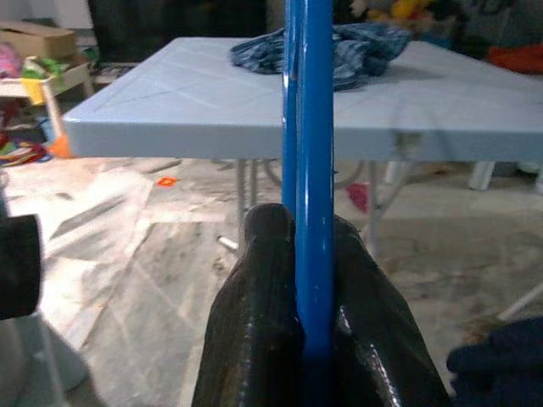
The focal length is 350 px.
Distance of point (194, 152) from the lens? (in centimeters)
Approximately 37.5 centimeters.
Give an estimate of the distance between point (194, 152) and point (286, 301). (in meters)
I'd say 0.335 meters.
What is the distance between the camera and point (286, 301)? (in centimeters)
Somewhere near 6.1 centimeters.
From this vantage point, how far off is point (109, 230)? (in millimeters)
1340 millimeters, roughly.
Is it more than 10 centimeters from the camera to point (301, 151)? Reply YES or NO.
NO.
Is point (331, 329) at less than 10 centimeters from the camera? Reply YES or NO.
YES.
